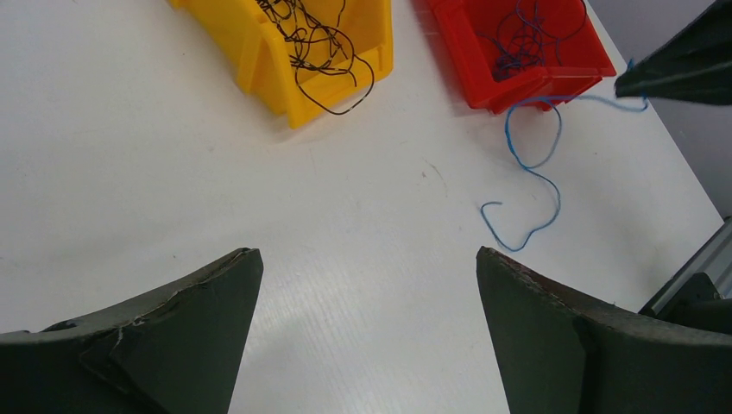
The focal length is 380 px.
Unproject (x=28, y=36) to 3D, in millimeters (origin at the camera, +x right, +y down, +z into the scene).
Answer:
(-224, -114, 242)

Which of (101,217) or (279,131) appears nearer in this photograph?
(101,217)

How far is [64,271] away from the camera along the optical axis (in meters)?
0.211

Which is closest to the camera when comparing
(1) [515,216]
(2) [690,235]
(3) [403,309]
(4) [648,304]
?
(3) [403,309]

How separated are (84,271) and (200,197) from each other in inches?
3.08

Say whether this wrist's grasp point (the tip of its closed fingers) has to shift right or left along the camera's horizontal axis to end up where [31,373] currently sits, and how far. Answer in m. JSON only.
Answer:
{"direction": "left", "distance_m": 0.046}

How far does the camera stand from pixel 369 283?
0.287 m

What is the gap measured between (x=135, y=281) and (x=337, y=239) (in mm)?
135

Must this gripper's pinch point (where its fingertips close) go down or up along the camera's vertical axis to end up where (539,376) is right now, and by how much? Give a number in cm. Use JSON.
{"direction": "down", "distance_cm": 2.3}

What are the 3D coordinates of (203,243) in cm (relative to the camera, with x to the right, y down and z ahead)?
(-11.1, 2.1, 24.7)

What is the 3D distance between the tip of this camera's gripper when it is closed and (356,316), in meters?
0.139

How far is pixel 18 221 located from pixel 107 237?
0.143ft

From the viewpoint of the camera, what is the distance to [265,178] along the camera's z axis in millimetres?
279

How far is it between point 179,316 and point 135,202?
18.5 centimetres

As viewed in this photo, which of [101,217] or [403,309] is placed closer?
[101,217]

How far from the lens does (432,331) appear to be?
0.296 meters

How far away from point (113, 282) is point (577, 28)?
0.504m

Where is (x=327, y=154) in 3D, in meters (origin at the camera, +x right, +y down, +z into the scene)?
(-0.036, -0.047, 0.308)

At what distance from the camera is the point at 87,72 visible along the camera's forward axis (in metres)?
0.250

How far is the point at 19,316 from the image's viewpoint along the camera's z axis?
0.645 feet

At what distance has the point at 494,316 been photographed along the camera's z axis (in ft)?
0.425

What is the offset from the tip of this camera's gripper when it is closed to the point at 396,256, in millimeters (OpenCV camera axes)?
(22, 18, 155)

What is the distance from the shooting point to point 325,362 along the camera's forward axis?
0.255 m

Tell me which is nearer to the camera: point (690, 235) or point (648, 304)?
point (648, 304)

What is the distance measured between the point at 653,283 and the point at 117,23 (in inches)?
23.08

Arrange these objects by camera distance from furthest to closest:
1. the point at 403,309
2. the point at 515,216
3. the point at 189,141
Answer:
the point at 515,216 → the point at 403,309 → the point at 189,141

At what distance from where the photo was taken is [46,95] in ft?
0.772
